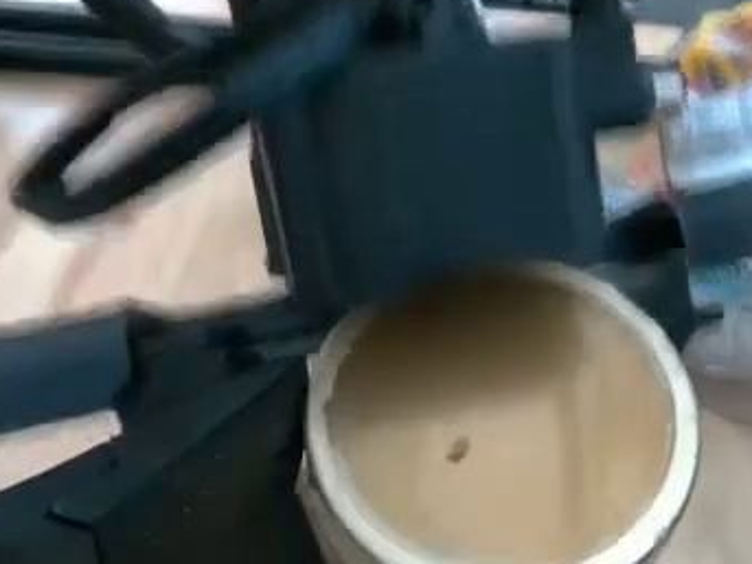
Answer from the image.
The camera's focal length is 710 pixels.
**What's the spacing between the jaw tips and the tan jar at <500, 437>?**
0.5 in

